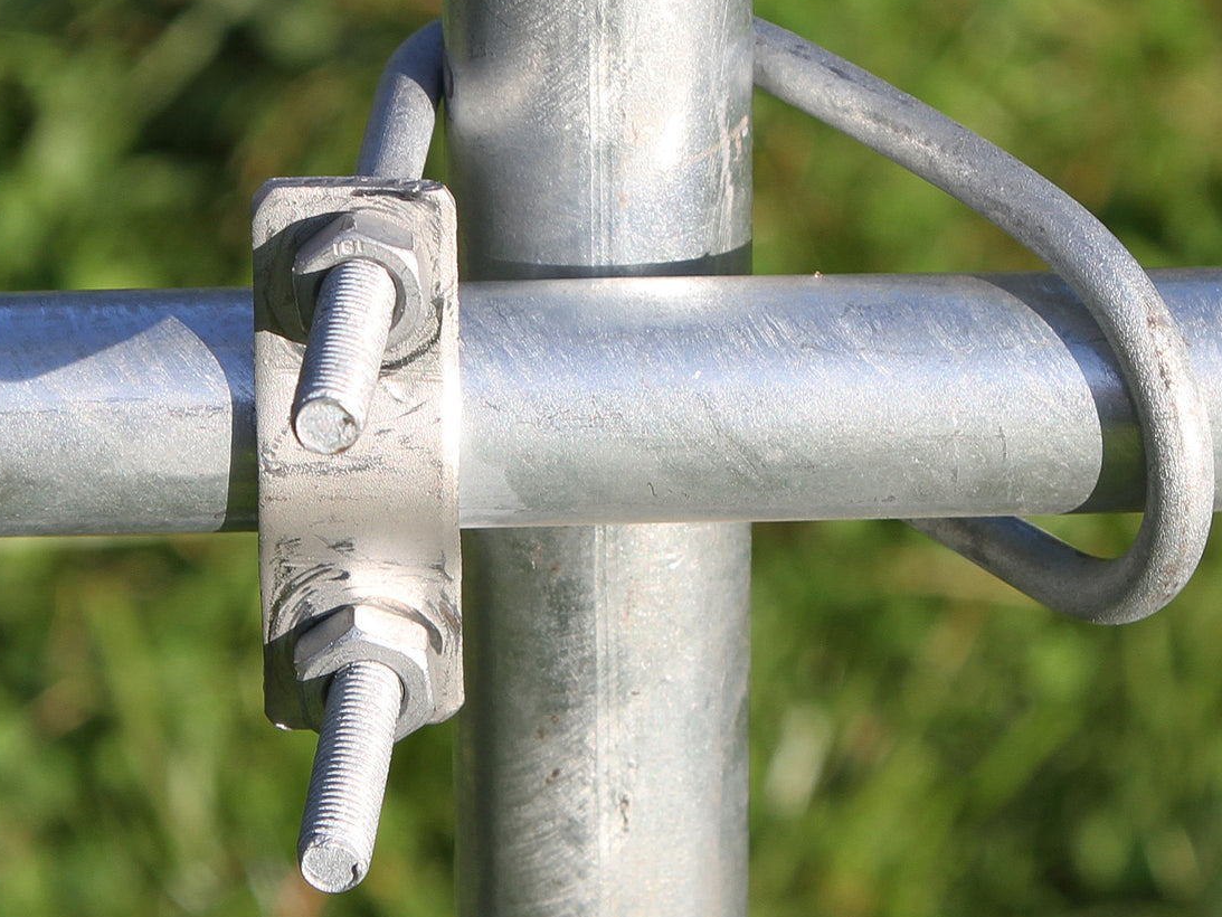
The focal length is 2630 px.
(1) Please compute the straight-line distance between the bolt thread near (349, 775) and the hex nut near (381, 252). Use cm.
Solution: 7.3
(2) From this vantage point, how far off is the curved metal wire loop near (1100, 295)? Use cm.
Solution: 39.6
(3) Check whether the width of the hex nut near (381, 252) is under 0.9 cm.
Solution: Nope.
